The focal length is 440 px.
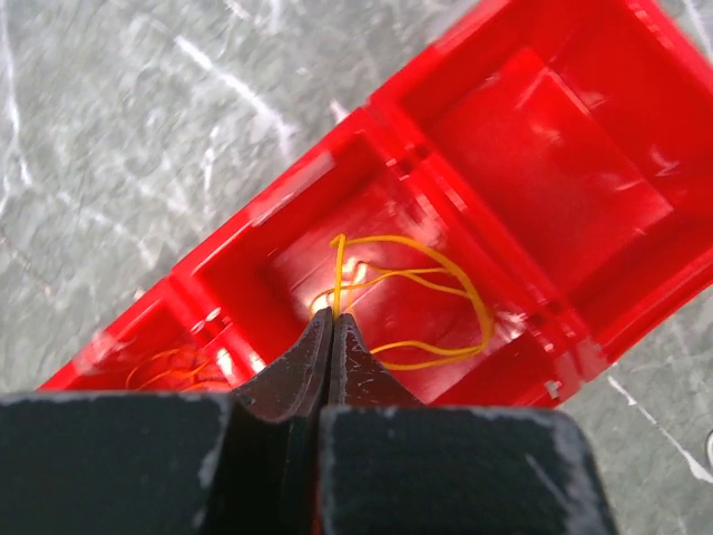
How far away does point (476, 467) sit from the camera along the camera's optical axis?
0.03m

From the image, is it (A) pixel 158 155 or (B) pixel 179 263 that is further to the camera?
(A) pixel 158 155

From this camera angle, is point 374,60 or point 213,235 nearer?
point 213,235

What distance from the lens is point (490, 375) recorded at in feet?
0.84

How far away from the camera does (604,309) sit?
0.23m

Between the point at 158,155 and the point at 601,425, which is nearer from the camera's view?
the point at 601,425

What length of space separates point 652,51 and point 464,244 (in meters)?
0.12

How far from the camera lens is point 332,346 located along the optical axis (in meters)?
0.11

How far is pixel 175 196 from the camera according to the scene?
0.938ft

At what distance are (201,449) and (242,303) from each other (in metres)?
0.20

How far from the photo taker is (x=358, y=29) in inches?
10.75

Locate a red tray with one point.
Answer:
(557, 156)

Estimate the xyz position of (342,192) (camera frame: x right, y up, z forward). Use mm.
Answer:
(-7, 44, 246)

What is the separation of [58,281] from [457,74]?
11.26 inches

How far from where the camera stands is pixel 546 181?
0.26 m

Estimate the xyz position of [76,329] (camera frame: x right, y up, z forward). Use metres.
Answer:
(-0.190, -0.040, 0.294)

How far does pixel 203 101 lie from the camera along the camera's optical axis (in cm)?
28.4

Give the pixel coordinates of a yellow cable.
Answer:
(338, 274)
